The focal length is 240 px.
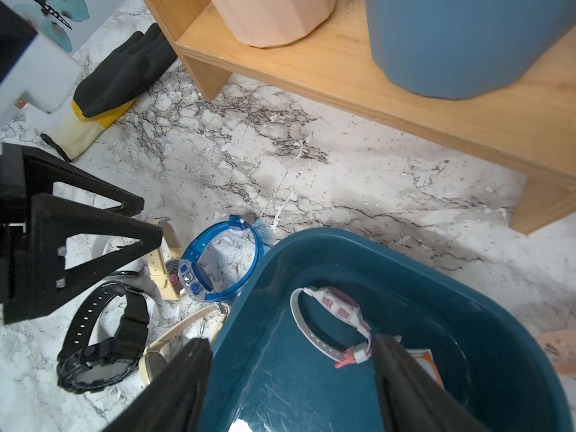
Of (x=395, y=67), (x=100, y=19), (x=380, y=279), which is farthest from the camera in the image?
(x=100, y=19)

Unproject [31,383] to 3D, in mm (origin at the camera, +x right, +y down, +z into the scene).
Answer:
(-259, 157, 238)

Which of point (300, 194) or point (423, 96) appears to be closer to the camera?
point (423, 96)

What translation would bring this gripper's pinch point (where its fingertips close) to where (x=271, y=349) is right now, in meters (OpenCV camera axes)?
(-0.012, 0.053, 0.105)

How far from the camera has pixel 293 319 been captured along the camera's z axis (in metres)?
0.205

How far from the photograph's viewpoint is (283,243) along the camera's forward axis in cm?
16.1

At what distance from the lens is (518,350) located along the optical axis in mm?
126

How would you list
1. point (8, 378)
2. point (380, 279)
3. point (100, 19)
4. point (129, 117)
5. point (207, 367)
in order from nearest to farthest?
point (207, 367) < point (380, 279) < point (8, 378) < point (129, 117) < point (100, 19)

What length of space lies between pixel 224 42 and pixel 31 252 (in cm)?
22.0

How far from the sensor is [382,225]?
22.0 cm

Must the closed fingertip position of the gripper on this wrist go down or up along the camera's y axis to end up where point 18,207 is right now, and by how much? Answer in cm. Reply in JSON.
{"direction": "up", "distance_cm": 5.4}

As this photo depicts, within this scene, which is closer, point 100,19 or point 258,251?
point 258,251

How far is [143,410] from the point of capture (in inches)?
2.37

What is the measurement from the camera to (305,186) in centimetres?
25.0

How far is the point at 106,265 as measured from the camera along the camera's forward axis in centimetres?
15.6

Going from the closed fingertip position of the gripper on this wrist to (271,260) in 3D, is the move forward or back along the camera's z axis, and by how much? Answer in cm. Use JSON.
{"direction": "forward", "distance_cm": 6.3}

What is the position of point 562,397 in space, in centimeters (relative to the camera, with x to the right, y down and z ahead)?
(12.3, 7.6, 11.1)

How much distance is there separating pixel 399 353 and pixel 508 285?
0.542 feet

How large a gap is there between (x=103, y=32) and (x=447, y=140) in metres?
0.614

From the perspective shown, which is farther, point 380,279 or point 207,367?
point 380,279

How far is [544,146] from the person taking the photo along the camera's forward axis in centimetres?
14.1

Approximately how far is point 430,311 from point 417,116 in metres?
0.128

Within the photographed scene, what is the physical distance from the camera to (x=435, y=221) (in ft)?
0.695

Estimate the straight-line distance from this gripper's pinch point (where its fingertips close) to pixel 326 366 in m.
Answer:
0.114

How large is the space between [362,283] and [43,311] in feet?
0.670

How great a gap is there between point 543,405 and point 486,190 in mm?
148

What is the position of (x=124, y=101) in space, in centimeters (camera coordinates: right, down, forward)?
(-23.2, -15.1, 33.5)
